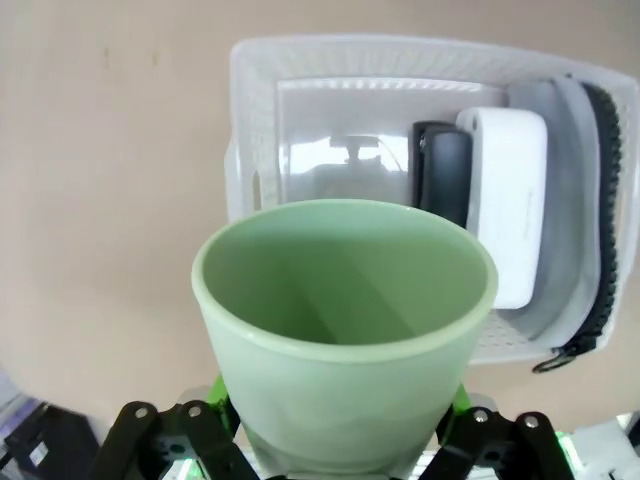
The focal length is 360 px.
[INFO] depth at point (x=202, y=241) (millimetres): 319
[INFO] point (x=362, y=178) distance to camera (millimetres): 276
[INFO] nearer the camera, point (x=470, y=152) or point (x=86, y=69): point (x=470, y=152)
[INFO] range to point (x=150, y=171) (millimetres): 309
[INFO] camera range to point (x=150, y=326) (millimetres): 361
[INFO] depth at point (x=203, y=201) (millimetres): 307
[INFO] range point (x=86, y=69) to point (x=203, y=201) (millimetres): 199
